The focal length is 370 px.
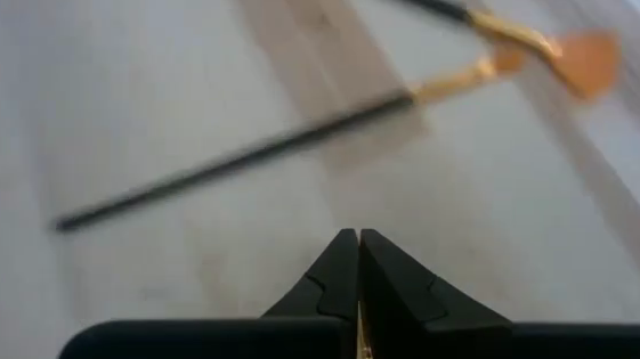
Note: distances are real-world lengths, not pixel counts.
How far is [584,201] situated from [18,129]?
20.7 centimetres

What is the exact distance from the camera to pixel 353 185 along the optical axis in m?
0.12

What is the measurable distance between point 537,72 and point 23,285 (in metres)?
0.19

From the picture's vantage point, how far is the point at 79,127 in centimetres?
14.4

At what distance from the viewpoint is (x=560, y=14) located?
0.13 m

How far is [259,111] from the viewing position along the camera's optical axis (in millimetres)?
137

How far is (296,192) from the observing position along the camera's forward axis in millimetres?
126

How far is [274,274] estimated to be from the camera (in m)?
0.12

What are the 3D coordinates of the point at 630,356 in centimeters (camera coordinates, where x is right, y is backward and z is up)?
(3.1, -3.6, -1.8)

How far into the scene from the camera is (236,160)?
0.434ft

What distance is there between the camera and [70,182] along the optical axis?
0.14 metres

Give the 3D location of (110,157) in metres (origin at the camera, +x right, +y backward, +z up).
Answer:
(-0.078, -0.139, 0.008)

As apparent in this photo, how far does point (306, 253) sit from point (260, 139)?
0.144 ft

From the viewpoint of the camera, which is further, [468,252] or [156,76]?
[156,76]

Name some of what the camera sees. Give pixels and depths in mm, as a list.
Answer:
- gold ferrule [455,81]: 130 mm

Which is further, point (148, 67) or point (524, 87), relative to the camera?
point (148, 67)
